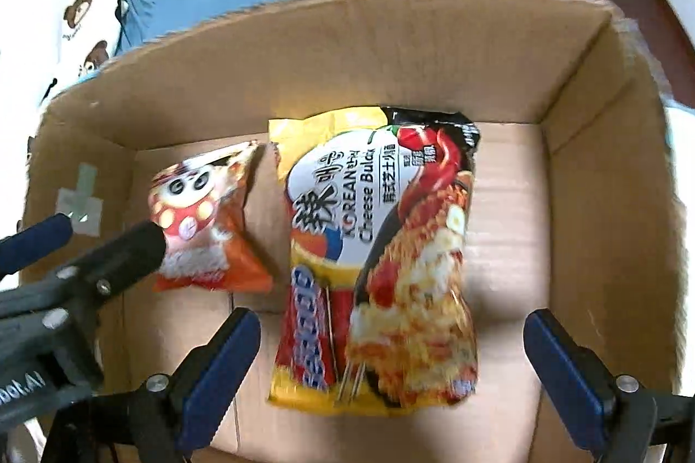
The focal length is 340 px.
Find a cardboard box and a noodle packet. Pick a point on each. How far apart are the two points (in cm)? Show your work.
Cardboard box: pixel (574, 227), depth ≈ 16.8 cm
Noodle packet: pixel (376, 330), depth ≈ 17.0 cm
Difference across the image ≈ 12.2 cm
Depth difference = 17.0 - 16.8 = 0.2 cm
Distance = sqrt(difference across the image^2 + depth difference^2) = sqrt(12.2^2 + 0.2^2) = 12.2 cm
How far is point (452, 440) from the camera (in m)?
0.18
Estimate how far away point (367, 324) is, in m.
0.17
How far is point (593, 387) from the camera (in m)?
0.07
